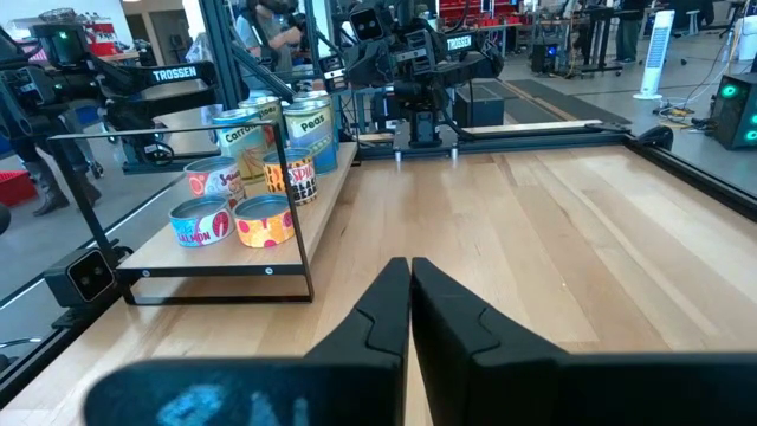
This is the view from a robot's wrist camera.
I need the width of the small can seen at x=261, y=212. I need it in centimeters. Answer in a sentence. A gripper closing on the small can seen at x=261, y=212 needs an opening of about 5.7 centimeters.
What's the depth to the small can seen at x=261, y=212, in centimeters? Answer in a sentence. The z-distance from the camera to the small can seen at x=261, y=212 is 40.2 centimeters.
